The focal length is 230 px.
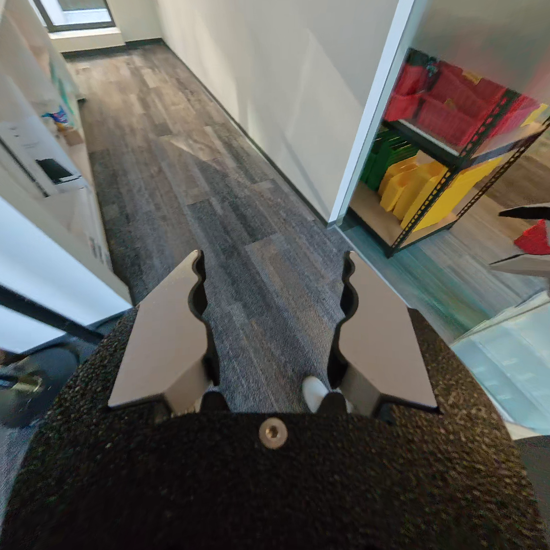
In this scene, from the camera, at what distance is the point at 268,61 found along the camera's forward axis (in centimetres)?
145.1

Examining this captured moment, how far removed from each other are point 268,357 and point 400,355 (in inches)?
44.69

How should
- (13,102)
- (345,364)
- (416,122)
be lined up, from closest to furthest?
(345,364) → (416,122) → (13,102)

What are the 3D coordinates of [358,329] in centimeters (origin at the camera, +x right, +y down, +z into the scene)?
(2.9, 1.9, 8.1)

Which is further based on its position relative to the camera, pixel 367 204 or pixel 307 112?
pixel 367 204

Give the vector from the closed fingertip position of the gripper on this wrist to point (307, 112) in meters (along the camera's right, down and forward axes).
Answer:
(0.185, -0.909, 1.161)

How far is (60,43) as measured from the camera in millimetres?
2979

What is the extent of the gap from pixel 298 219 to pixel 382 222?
560 mm

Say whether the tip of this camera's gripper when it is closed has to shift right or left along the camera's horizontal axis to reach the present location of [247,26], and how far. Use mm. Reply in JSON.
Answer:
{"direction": "left", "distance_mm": 176}

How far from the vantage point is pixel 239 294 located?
4.334 feet

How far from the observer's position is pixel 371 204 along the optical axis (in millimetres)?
1629

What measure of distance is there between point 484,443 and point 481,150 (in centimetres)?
134.0

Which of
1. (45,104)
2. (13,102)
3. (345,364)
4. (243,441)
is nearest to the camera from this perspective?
(243,441)

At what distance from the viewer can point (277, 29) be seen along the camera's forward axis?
127.0 cm

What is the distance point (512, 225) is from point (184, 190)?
97.18 inches

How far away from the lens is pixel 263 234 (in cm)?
156.7

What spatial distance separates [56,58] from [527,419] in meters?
4.284

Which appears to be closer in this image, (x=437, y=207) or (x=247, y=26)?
(x=437, y=207)

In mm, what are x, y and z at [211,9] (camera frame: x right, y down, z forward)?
(-501, -2111, 1832)

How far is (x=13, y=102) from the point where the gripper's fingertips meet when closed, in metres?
1.813

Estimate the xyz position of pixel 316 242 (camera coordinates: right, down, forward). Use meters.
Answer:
(0.274, -0.215, 1.539)

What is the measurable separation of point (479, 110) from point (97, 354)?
1.296m

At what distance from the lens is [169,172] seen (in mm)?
1892

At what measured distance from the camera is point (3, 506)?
833mm

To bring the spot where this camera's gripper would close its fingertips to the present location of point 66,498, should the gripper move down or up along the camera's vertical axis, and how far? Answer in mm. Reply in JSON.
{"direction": "down", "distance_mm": 57}

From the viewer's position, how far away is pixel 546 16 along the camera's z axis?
21.99 inches

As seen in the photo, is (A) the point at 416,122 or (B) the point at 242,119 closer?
(A) the point at 416,122
